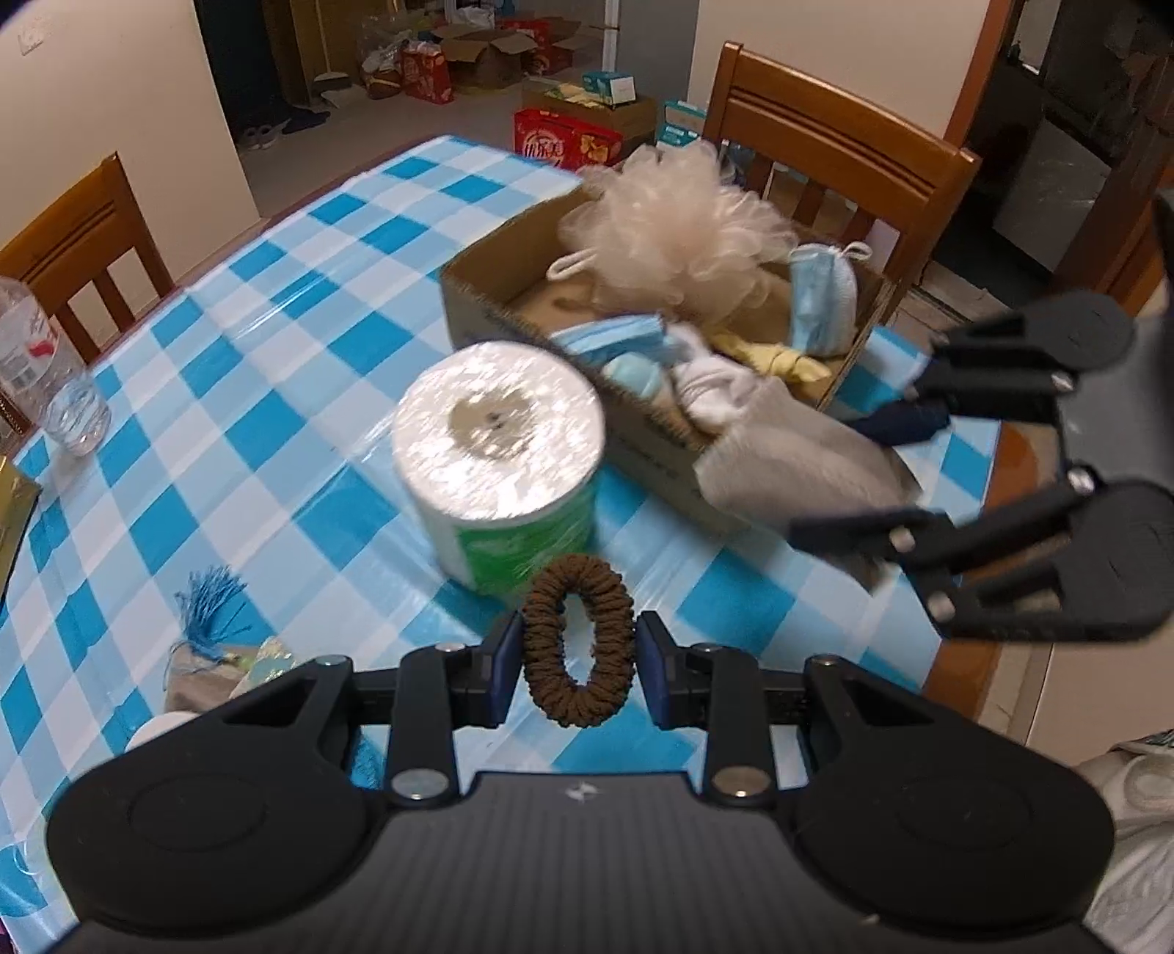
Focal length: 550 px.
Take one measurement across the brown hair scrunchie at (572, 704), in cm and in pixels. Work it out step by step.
Actual size ≈ 5.1 cm
Opposite edges: (577, 554), (580, 726)
Size in the image = √((580 − 577)² + (726 − 554)²) = 172 px
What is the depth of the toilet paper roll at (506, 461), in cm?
24.7
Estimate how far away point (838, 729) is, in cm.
6.8
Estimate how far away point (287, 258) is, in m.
0.470
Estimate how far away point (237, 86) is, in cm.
226.0
